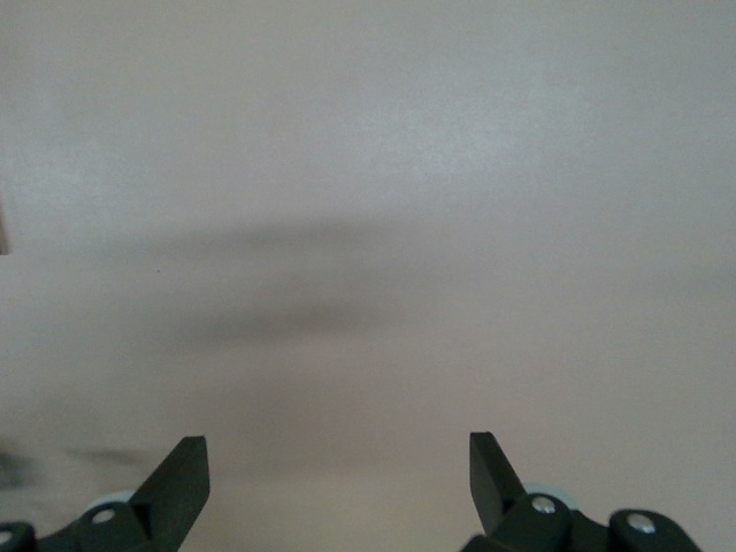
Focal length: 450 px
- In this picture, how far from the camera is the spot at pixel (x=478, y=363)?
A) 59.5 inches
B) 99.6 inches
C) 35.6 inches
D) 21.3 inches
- D
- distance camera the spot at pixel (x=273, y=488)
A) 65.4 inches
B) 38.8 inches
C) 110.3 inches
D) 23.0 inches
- D
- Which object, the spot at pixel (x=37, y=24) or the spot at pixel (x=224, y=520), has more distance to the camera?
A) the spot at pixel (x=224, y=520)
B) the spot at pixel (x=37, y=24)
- A
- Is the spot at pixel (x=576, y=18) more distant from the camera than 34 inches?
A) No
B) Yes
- A
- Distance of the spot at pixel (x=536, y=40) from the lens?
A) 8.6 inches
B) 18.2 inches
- B
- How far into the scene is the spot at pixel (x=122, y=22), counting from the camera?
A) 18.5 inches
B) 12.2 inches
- A
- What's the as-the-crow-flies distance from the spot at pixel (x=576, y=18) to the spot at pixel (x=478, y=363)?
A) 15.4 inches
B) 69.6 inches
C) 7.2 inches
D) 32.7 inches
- A
